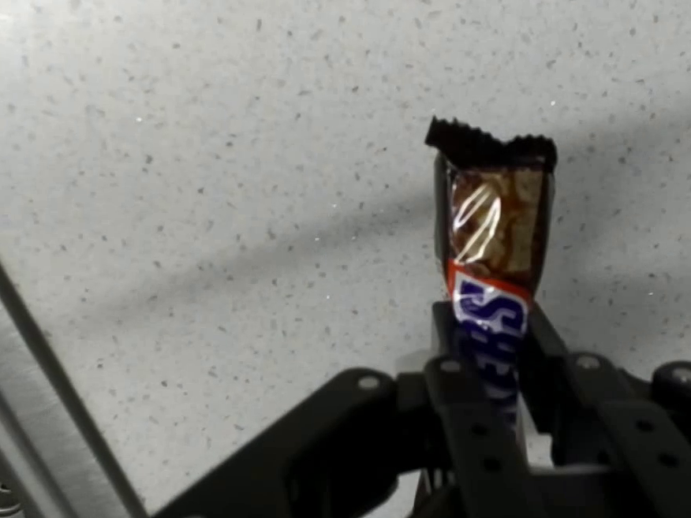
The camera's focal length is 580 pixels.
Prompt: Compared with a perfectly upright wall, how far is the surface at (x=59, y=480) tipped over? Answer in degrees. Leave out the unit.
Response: 89

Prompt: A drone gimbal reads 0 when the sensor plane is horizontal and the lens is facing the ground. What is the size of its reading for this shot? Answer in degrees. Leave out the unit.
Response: 18

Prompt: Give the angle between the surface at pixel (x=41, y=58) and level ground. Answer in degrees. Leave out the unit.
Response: 0

